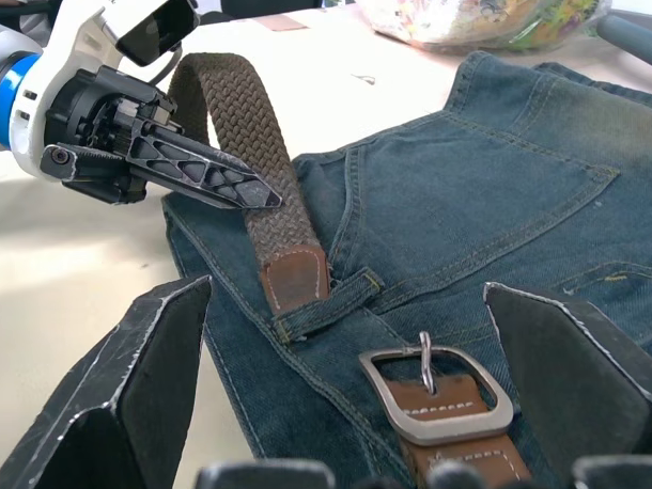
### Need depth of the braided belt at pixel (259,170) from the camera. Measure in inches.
8.3

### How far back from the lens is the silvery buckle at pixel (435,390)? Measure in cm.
13.9

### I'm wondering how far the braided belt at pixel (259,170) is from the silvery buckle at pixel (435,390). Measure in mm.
132

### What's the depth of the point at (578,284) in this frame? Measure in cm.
19.3

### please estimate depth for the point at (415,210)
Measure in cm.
24.8

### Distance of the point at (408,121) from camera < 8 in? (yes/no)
No.

